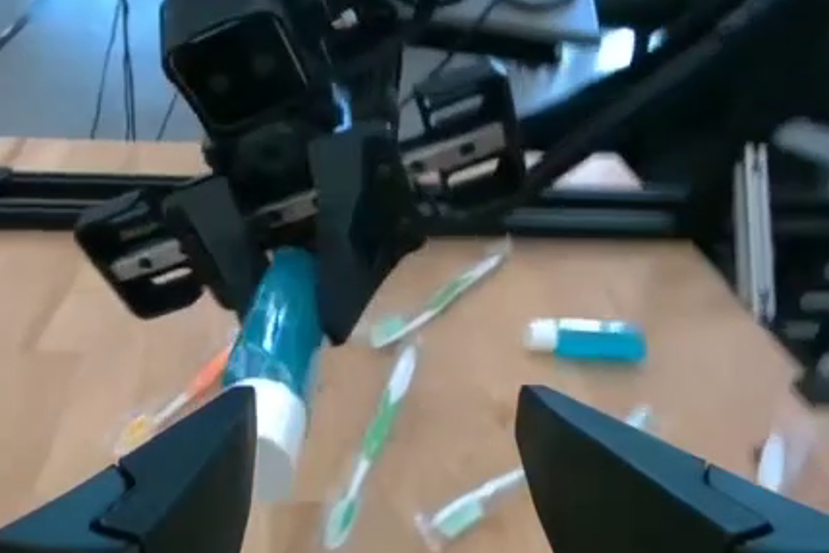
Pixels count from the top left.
If this photo were printed as a transparency, would the blue tube appear on the left or right when viewed face-down? Format: JSON Answer: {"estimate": "right"}
Would taping a card over the left half of the image leave the blue tube mostly uncovered? Format: JSON Answer: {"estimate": "no"}
